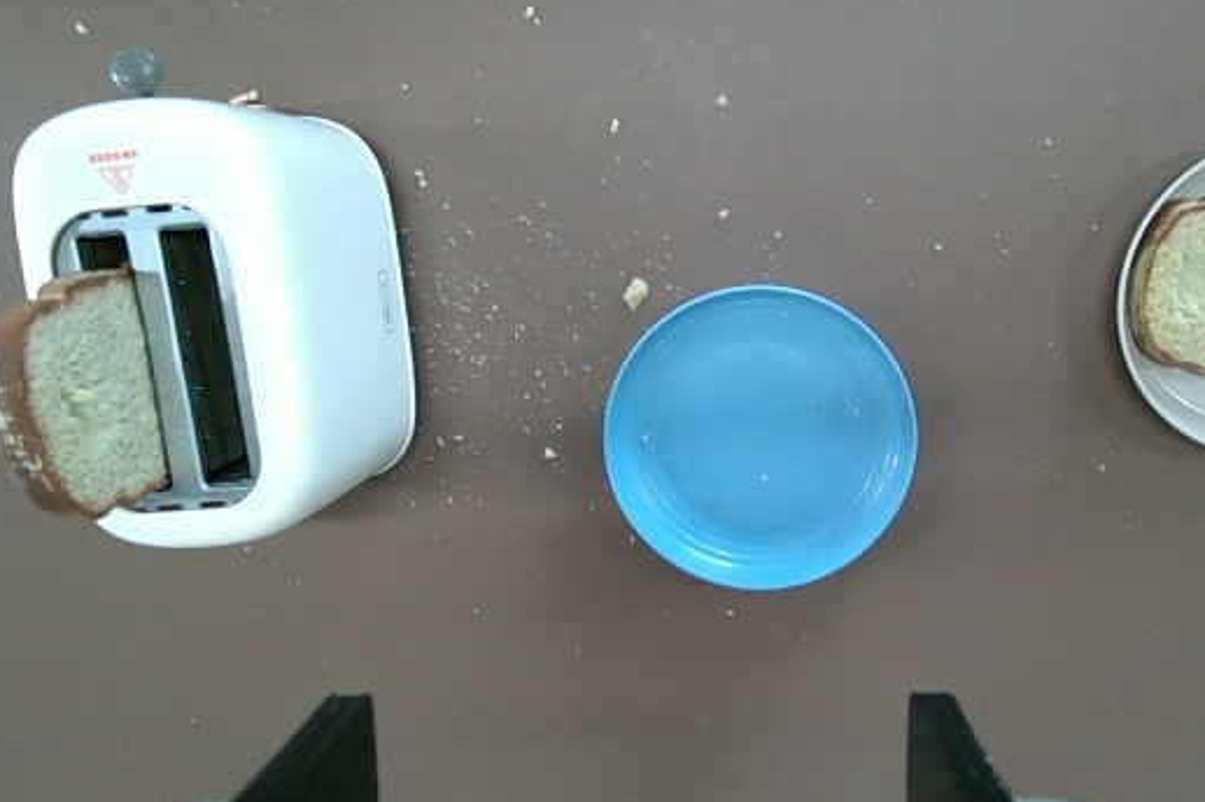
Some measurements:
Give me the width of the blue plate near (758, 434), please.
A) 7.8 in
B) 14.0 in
A) 7.8 in

